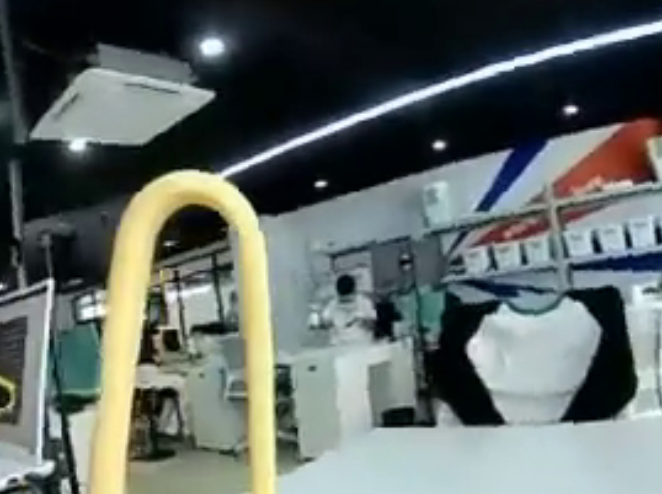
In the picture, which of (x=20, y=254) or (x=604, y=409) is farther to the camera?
(x=604, y=409)

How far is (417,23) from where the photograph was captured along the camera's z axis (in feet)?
10.97

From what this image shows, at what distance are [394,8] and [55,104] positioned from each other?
221.2 cm

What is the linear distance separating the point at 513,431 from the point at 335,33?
301.8cm

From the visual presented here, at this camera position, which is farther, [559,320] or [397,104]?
[397,104]

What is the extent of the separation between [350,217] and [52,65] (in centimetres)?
376.2

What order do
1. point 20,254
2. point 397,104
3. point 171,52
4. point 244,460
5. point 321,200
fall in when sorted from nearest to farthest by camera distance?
point 20,254 < point 171,52 < point 244,460 < point 397,104 < point 321,200

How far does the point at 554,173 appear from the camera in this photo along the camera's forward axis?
15.727 feet

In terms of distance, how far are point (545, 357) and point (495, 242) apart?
4088 millimetres

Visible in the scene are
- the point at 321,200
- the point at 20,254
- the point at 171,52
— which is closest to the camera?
the point at 20,254

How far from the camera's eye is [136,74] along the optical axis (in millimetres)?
2750

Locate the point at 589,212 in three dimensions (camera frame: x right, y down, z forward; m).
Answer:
(2.439, -0.418, 4.418)

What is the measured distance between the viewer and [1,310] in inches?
26.13

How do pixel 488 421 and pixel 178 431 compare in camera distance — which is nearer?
pixel 488 421

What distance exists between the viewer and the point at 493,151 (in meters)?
5.29

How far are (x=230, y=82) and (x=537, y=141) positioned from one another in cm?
310.2

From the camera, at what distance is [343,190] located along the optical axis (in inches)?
242.42

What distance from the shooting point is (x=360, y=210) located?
230.78 inches

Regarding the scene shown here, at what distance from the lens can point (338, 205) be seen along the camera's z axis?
6.01 meters

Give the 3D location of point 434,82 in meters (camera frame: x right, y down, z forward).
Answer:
(0.803, -1.198, 3.622)

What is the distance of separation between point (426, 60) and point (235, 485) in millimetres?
3321

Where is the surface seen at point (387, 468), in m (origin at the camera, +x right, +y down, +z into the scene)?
(0.108, 0.354, 0.802)

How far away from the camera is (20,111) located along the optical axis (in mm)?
483
